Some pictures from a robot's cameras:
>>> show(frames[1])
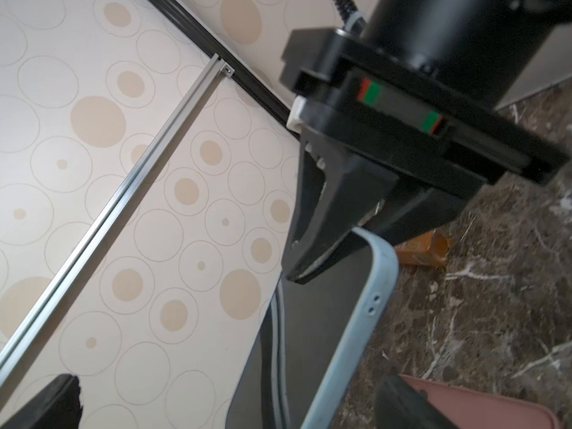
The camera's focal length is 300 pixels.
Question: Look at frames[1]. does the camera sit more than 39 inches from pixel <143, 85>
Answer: no

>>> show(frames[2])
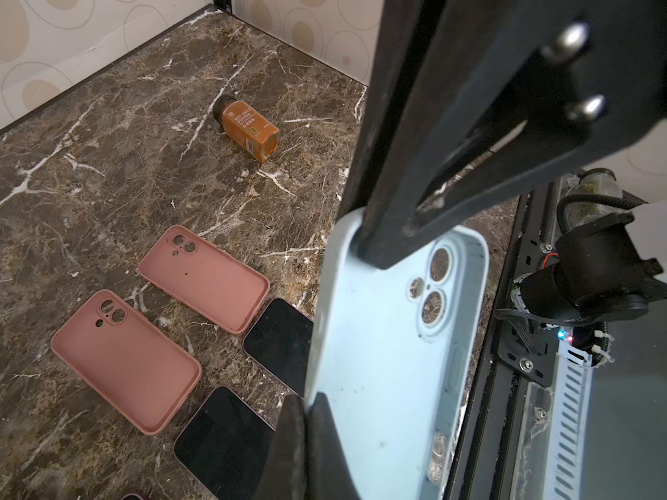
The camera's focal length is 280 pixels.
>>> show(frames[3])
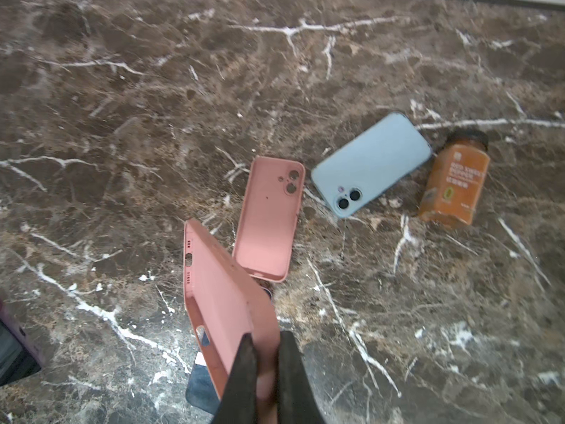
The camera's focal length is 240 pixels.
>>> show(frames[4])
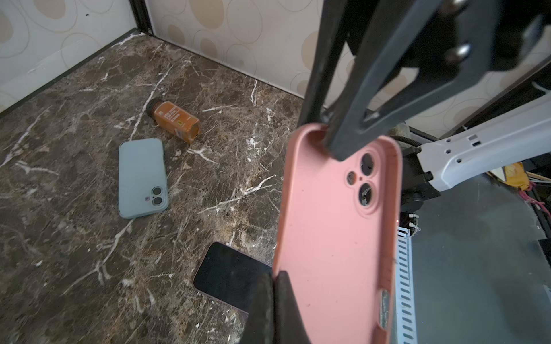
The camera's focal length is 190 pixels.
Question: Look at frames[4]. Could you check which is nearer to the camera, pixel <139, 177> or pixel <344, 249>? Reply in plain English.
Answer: Closer: pixel <344, 249>

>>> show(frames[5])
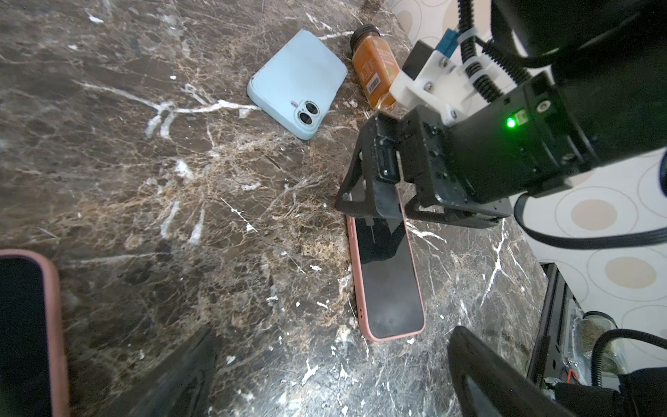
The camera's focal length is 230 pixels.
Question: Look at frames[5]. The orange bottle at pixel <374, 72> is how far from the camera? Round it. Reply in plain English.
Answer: About 12 inches from the camera.

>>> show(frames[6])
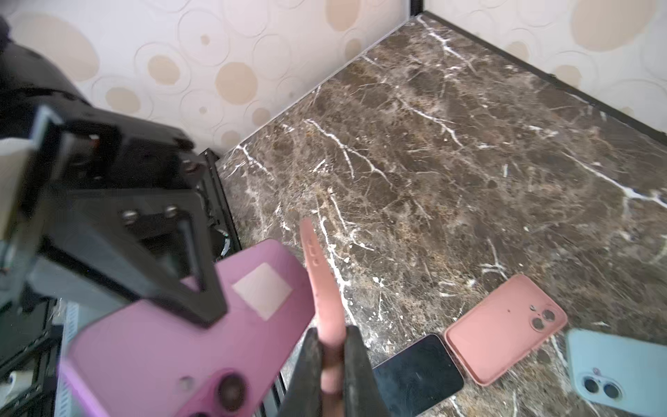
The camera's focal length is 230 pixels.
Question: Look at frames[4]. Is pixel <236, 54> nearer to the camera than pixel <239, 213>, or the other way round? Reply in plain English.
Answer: Pixel <239, 213>, I think.

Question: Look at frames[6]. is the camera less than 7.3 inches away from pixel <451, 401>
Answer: no

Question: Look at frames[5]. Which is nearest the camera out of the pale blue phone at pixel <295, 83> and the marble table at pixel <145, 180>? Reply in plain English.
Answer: The marble table is closest.

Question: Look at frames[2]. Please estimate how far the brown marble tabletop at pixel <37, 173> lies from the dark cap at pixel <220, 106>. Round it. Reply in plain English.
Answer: Best guess: 10 inches.

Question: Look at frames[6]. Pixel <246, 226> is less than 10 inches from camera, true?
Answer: no

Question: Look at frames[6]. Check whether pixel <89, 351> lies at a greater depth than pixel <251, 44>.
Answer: no

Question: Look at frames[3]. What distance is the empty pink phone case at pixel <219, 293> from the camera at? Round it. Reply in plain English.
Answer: Approximately 5 inches.

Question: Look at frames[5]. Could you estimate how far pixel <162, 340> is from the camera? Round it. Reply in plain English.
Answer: I'd estimate 5 inches.

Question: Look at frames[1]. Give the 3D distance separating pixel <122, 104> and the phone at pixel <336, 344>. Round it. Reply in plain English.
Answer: 26 inches

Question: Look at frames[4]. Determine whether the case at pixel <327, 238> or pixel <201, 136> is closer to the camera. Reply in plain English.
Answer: The nearer one is the case at pixel <327, 238>.

